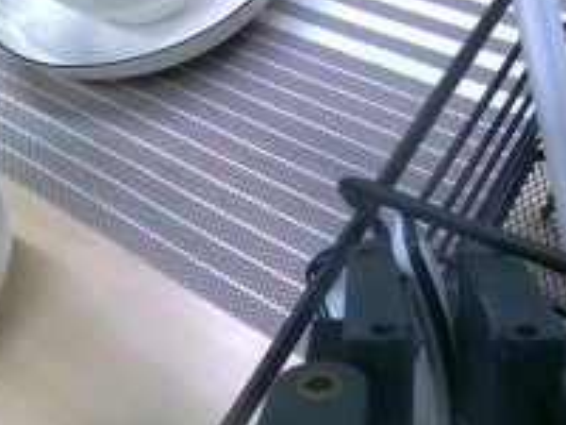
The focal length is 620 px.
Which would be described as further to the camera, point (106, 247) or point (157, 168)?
point (157, 168)

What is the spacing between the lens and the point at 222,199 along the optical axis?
0.975 feet

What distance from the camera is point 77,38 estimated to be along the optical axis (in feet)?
1.255

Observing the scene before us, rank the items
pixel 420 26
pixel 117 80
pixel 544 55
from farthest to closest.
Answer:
pixel 117 80
pixel 420 26
pixel 544 55

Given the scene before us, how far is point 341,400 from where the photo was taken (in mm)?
64

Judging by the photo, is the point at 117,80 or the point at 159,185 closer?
the point at 159,185

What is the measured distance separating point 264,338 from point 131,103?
165mm

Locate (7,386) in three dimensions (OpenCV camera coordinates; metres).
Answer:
(-0.111, 0.072, 0.266)

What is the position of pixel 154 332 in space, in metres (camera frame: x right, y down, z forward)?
(-0.053, 0.050, 0.264)

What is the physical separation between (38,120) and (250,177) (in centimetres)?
13.5

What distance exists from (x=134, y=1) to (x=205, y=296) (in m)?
0.160

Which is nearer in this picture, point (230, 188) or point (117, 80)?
point (230, 188)

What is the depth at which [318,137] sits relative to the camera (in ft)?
1.002

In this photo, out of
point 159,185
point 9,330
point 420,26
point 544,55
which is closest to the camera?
point 544,55

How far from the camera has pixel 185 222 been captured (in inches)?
11.59

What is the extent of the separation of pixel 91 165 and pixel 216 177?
6.8 cm

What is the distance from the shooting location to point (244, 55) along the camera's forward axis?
13.93 inches

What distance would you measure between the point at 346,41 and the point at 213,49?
0.076m

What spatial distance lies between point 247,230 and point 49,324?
0.093m

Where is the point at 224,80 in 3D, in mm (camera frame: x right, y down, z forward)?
(-30, -71, 345)

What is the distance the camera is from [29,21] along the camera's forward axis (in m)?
0.390

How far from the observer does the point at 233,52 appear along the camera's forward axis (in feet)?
1.171

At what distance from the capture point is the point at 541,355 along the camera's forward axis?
0.069 metres
